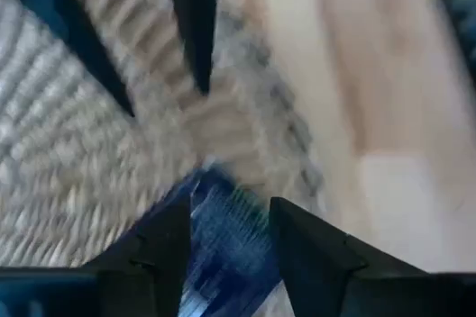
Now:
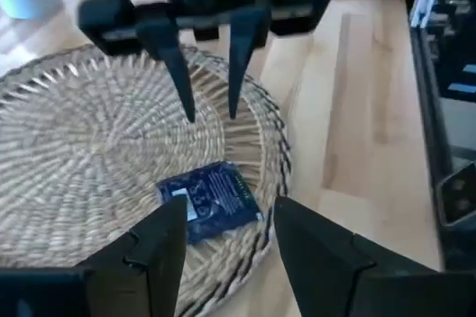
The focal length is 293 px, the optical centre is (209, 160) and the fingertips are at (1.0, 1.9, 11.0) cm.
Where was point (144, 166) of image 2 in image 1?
[45, 229]
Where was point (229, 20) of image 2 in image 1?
out of view
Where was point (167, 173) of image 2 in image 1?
[100, 230]
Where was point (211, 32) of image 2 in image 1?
out of view
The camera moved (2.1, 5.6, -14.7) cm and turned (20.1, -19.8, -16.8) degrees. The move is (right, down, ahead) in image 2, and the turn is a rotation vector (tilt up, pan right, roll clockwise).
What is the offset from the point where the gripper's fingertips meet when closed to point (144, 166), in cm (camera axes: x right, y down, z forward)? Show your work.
Match in image 1: (45, 229)
Lens distortion: small
Corrected for the turn = (45, 229) rotated by (-20.1, 19.8, 16.8) degrees = (122, 294)
Parallax in y = 294 - 166 = 128 px
Pixels from centre = 294 - 160 = 134 px
Depth = (focal length * move down - pixels from centre * move ahead) / parallax = (293 * 5.6 - 134 * (-14.7)) / 128 = (1640.8 - (-1969.8)) / 128 = 3610.6 / 128 = 28.2 cm
Right of the camera = (x - centre x) * depth / focal length = (144 - 209) * 28.2 / 293 = -6.3 cm
Down from the camera = (y - centre y) * depth / focal length = (166 - 160) * 28.2 / 293 = 0.6 cm
Offset = (right, down, depth) - fingertips = (-6.3, 0.6, 28.2) - (1.0, 1.9, 11.0) = (-7.3, -1.3, 17.2) cm
Between the fingers? no
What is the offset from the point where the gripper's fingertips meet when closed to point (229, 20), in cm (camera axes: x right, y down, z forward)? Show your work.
Match in image 1: out of view, so can't triangulate
Depth: about 22.8 cm
Right of the camera = (x - centre x) * depth / focal length = (229 - 209) * 22.8 / 293 = 1.6 cm
Down from the camera = (y - centre y) * depth / focal length = (20 - 160) * 22.8 / 293 = -10.9 cm
Offset = (right, down, depth) - fingertips = (1.6, -10.9, 22.8) - (1.0, 1.9, 11.0) = (0.6, -12.8, 11.8) cm
Between the fingers? no
